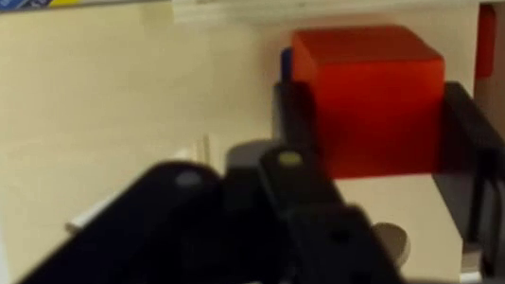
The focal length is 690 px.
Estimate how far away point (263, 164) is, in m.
0.13
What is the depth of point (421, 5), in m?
0.17
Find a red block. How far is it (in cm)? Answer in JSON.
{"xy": [371, 68], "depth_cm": 15.5}
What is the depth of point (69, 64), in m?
0.18
